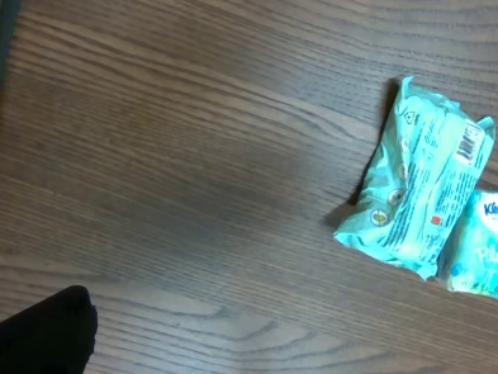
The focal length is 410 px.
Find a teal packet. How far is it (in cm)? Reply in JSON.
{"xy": [430, 157], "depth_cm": 27.4}
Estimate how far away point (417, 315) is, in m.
0.319
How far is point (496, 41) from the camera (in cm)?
29.4
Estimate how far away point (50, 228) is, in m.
0.288
